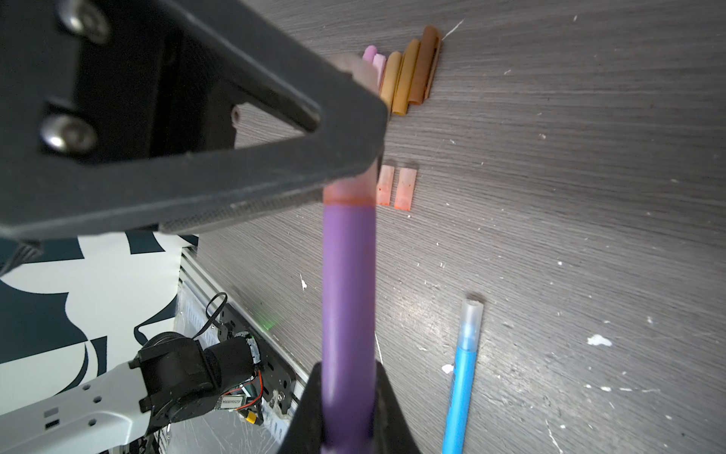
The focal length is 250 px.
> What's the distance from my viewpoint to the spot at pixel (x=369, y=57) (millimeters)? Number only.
254
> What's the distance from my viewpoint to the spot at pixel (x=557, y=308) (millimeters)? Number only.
178
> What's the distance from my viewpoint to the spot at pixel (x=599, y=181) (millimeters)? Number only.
163
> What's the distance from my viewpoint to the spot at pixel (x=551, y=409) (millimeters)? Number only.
182
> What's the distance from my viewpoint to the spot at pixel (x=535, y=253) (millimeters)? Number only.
185
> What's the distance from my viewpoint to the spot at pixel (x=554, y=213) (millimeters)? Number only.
178
